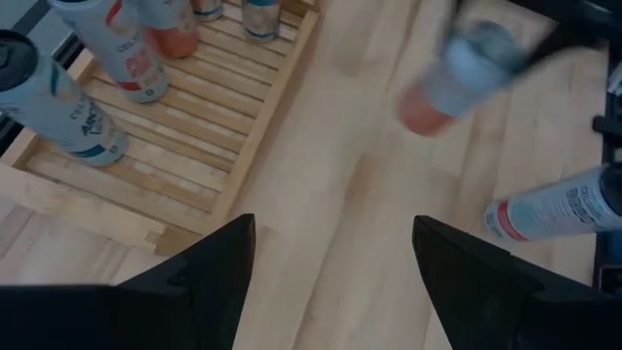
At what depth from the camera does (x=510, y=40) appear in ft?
0.906

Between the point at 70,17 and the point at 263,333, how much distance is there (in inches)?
13.65

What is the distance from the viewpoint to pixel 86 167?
0.365m

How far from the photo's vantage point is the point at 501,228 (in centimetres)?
38.0

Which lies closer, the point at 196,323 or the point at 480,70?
the point at 196,323

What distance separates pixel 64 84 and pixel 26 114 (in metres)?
0.036

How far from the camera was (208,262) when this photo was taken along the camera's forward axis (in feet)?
0.224

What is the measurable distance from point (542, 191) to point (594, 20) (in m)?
0.165

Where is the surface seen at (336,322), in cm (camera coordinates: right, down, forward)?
(2.6, 16.1, 35.0)

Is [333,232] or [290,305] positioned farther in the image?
[333,232]

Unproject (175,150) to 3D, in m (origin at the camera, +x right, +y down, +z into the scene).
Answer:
(-0.169, -0.034, 0.385)

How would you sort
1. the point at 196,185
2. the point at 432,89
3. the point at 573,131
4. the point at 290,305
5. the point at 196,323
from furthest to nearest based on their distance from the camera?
the point at 573,131, the point at 196,185, the point at 290,305, the point at 432,89, the point at 196,323

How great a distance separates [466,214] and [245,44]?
381mm

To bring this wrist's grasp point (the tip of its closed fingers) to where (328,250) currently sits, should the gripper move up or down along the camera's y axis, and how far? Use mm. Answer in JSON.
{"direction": "down", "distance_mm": 67}

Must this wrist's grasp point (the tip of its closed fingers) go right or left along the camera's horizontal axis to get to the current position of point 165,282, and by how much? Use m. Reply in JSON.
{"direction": "left", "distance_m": 0.038}

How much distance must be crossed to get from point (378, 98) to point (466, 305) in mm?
400

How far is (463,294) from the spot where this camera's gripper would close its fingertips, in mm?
42

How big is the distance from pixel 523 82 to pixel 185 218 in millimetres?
534

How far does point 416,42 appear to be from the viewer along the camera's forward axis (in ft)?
1.601

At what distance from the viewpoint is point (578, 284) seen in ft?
0.207

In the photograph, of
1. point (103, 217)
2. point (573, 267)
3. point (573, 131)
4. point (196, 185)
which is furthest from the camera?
point (573, 131)

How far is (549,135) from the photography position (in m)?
0.465

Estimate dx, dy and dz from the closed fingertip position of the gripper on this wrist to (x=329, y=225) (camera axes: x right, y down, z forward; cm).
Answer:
(1.0, 3.8, 27.3)

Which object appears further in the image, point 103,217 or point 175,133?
point 175,133

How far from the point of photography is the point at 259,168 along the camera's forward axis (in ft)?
1.290

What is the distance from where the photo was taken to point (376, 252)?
0.380 m

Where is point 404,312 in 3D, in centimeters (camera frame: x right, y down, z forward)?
(10.6, 15.6, 36.2)
